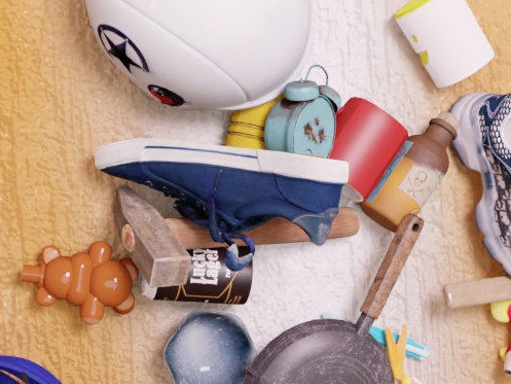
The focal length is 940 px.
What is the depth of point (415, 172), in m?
1.126
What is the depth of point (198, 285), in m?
1.053
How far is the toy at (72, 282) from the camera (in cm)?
106.6
